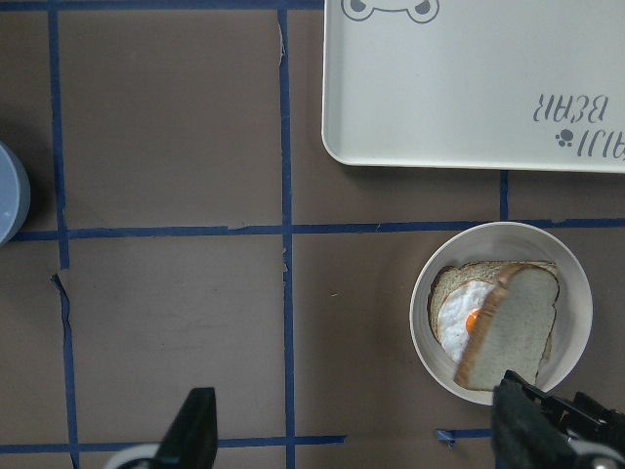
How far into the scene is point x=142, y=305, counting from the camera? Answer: 0.498 m
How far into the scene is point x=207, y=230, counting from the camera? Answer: 0.496 m
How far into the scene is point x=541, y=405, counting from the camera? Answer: 0.336 m
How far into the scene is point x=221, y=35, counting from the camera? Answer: 0.483 m
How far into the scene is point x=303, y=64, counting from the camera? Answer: 0.488 m
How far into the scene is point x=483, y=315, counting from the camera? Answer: 0.472 m
